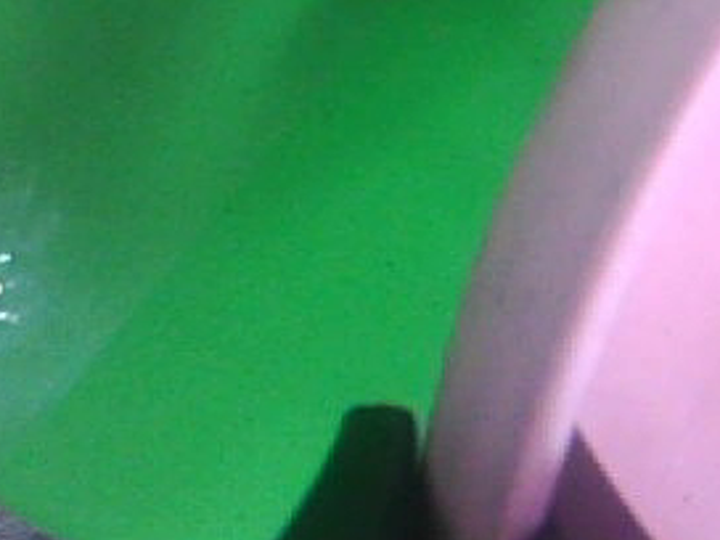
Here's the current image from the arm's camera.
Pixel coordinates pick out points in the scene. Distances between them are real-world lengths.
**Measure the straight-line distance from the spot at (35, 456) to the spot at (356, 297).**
6.1 centimetres.

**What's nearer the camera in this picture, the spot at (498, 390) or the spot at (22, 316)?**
The spot at (498, 390).

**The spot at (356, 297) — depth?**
24.5 centimetres.

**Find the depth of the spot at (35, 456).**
23.1 centimetres.

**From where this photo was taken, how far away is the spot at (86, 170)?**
21.7 centimetres.

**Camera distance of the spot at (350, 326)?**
24.6 centimetres.

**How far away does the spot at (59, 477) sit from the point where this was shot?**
23.4 centimetres.

